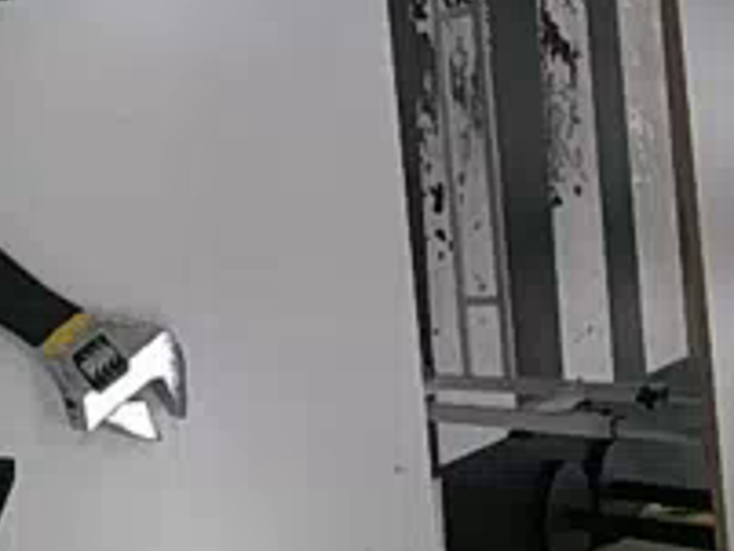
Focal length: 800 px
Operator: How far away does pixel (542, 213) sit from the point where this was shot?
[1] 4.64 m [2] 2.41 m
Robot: [2]
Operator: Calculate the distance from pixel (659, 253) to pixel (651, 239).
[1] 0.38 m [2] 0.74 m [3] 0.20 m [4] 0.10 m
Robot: [4]
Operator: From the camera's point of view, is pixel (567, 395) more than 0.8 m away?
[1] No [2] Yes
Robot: [2]
